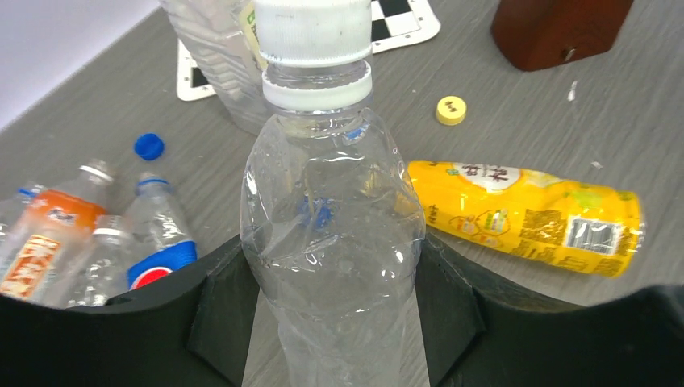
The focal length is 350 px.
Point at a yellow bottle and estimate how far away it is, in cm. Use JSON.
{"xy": [566, 223], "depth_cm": 24.7}
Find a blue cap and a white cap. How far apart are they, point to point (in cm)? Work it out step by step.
Blue cap: at (148, 147), depth: about 39.4 cm
White cap: at (312, 31), depth: about 7.9 cm
Gap across the image: about 21.4 cm
Depth gap = 39.4 - 7.9 = 31.5 cm
Straight-line distance = sqrt(gap across the image^2 + depth gap^2) = sqrt(21.4^2 + 31.5^2) = 38.1 cm
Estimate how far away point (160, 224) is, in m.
0.308
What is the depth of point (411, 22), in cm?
43.7
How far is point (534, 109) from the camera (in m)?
0.363
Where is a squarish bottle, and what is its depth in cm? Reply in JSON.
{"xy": [56, 225], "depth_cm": 31.1}
